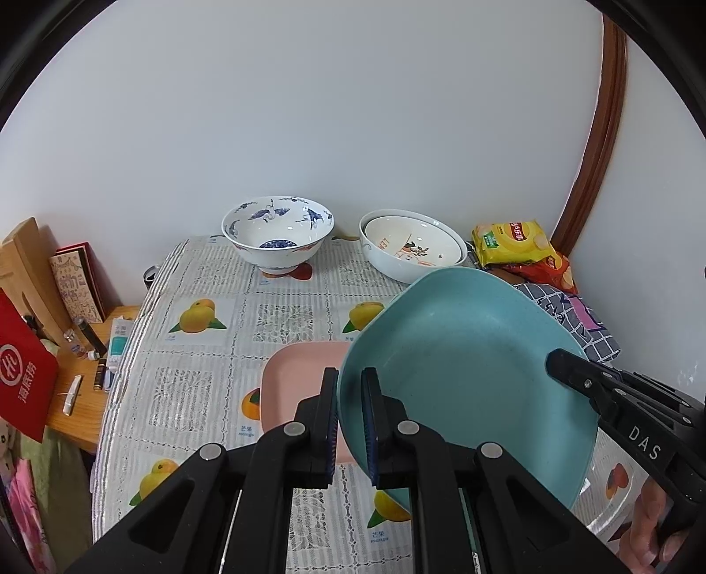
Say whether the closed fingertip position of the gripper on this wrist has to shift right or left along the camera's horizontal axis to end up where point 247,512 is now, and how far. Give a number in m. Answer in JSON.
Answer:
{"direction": "left", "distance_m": 0.022}

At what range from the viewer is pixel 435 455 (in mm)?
66

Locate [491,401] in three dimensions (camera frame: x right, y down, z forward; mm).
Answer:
(83, 55, 136)

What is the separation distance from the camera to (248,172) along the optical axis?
43.1cm

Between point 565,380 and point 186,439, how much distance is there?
1.104ft

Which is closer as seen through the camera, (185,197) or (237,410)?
(237,410)

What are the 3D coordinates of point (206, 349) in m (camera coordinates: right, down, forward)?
(-0.181, 0.054, 0.310)

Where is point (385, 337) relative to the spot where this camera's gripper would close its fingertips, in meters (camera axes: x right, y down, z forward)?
(0.019, -0.019, 0.007)

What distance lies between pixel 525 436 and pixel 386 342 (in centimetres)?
10.4

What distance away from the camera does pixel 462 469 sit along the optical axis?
65 mm

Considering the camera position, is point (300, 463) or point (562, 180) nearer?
point (300, 463)

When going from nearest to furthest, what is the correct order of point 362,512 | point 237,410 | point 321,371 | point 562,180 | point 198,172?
point 362,512 → point 237,410 → point 321,371 → point 198,172 → point 562,180

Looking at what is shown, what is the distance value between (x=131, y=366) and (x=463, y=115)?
0.697 meters

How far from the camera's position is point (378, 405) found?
92 mm

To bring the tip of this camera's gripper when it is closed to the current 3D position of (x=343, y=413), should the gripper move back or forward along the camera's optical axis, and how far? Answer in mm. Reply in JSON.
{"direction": "back", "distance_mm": 23}

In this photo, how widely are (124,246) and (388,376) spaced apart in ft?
2.139

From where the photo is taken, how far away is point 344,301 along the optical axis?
403 mm

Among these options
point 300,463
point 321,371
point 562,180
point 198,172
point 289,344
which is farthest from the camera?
point 562,180

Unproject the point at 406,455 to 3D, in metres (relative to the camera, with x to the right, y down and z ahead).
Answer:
(0.017, 0.045, 0.073)

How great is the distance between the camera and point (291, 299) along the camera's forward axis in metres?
0.395

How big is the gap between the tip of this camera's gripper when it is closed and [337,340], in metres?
0.215

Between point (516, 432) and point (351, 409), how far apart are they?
0.102 meters

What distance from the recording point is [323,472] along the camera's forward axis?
6.7 centimetres

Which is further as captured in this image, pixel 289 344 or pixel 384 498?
pixel 289 344

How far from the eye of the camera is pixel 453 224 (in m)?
0.569

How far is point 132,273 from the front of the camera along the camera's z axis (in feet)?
1.662

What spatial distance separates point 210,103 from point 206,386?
45.6 cm
